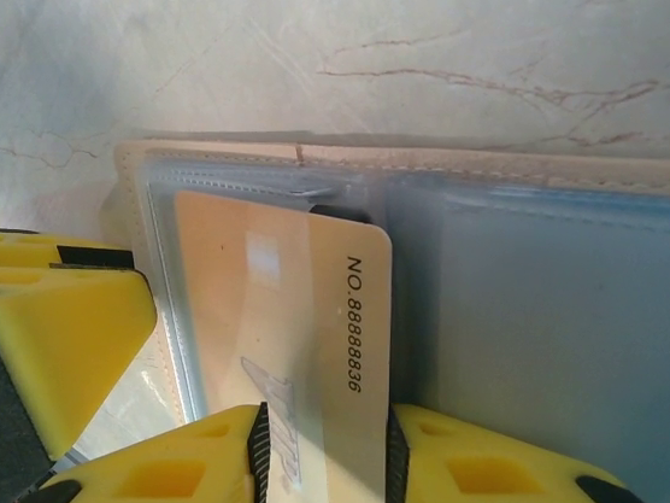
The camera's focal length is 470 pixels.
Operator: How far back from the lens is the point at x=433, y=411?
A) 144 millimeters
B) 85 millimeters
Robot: B)
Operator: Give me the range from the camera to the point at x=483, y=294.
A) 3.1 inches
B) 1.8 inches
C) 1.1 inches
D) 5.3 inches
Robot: A)
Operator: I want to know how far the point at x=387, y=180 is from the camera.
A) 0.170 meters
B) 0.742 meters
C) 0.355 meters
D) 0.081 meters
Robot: D)
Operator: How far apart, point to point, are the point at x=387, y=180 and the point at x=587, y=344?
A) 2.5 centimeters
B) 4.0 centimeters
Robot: B)
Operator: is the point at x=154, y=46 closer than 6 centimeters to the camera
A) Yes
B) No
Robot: B)
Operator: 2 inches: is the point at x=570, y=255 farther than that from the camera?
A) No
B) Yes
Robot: B)
